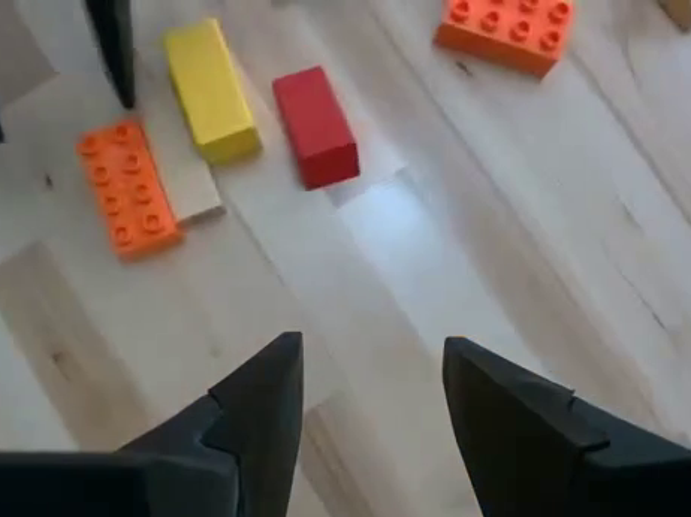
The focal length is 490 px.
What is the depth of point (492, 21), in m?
0.250
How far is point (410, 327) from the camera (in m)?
0.251
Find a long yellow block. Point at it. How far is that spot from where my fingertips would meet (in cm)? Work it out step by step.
Where the fingertips would meet: pixel (377, 356), depth ≈ 10.9 cm
Long yellow block: pixel (196, 50), depth ≈ 23.6 cm
Ahead = object depth − fingertip depth = 23.6 − 10.9 = 12.7 cm
Right of the fingertips ≈ -7.6 cm
Down from the fingertips ≈ -12.7 cm
Total distance = √(ahead² + right² + down²) = √(12.7² + (-7.6)² + (-12.7)²) = 19.5 cm
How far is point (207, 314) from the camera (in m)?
0.252
